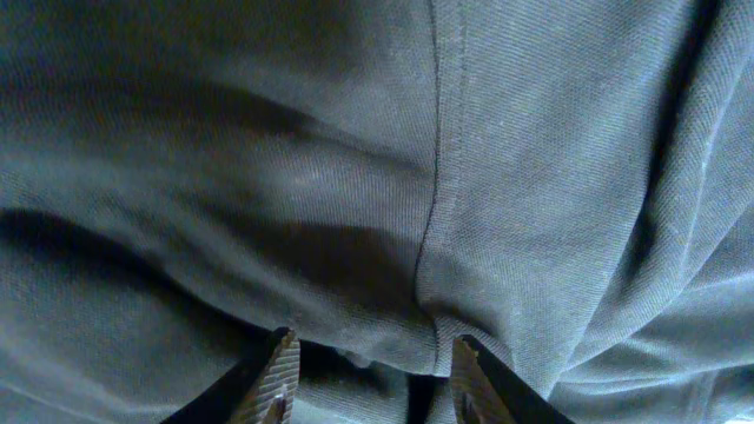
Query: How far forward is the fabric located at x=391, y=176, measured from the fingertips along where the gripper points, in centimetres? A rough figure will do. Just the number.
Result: 3
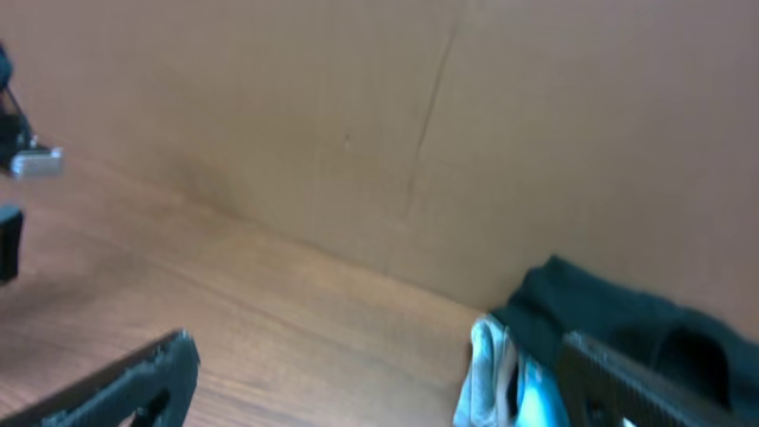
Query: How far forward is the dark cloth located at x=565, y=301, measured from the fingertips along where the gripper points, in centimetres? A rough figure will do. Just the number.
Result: 23
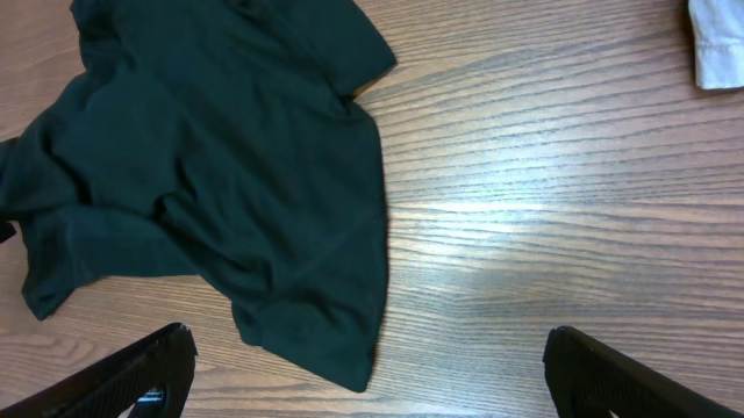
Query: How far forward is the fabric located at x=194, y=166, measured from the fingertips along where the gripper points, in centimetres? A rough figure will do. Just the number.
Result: 30
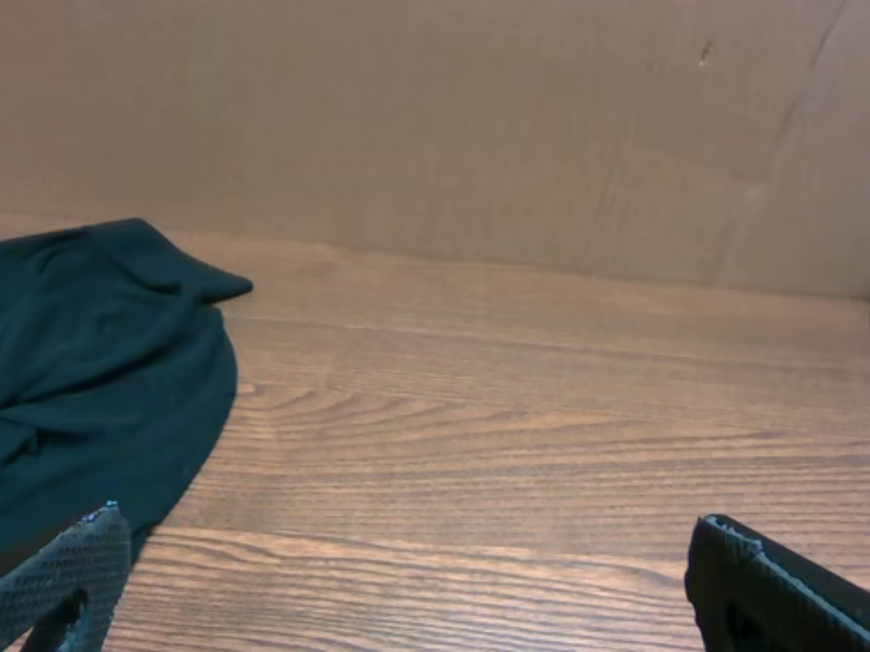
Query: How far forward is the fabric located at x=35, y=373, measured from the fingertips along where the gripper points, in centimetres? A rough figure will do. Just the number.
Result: 23
